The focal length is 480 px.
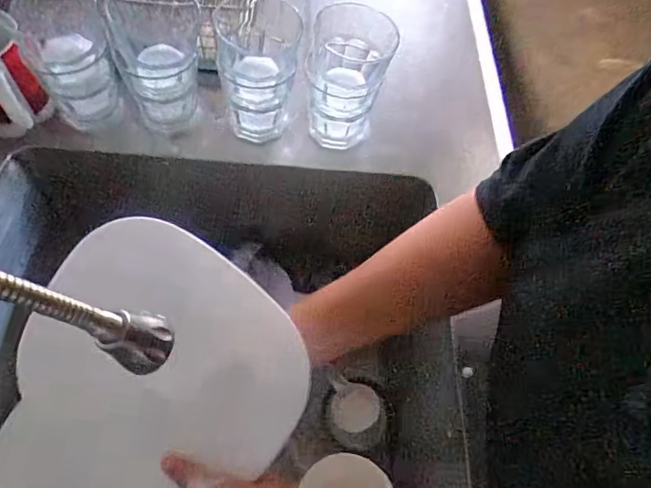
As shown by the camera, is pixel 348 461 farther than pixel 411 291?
Yes

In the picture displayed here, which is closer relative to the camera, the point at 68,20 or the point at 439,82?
the point at 68,20

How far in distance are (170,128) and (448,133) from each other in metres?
0.714

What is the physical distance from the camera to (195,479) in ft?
1.400

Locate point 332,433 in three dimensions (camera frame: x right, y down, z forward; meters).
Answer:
(0.010, 0.257, 0.657)

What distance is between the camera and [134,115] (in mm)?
580

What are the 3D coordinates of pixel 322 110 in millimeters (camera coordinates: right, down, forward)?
(-3, -152, 544)

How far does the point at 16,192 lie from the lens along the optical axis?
0.554 meters

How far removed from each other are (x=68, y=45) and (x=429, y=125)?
0.772 m

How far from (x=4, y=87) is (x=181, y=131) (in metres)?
0.188

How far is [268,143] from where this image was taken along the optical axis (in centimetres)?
62.0

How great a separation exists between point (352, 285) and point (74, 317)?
23.4 centimetres

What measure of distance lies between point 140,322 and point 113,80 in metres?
0.339

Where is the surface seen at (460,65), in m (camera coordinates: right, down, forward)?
(0.277, -0.368, 0.979)

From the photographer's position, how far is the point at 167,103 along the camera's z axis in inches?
21.68

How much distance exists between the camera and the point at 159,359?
0.337m

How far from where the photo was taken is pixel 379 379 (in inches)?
26.50

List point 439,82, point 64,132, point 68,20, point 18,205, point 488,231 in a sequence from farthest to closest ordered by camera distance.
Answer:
point 439,82 → point 64,132 → point 18,205 → point 68,20 → point 488,231

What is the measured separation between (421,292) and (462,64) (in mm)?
699

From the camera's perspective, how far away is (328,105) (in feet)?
1.752

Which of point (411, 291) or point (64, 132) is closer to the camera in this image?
point (411, 291)

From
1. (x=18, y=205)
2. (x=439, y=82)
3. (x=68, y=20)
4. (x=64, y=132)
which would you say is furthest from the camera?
(x=439, y=82)

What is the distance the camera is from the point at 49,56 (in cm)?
52.6
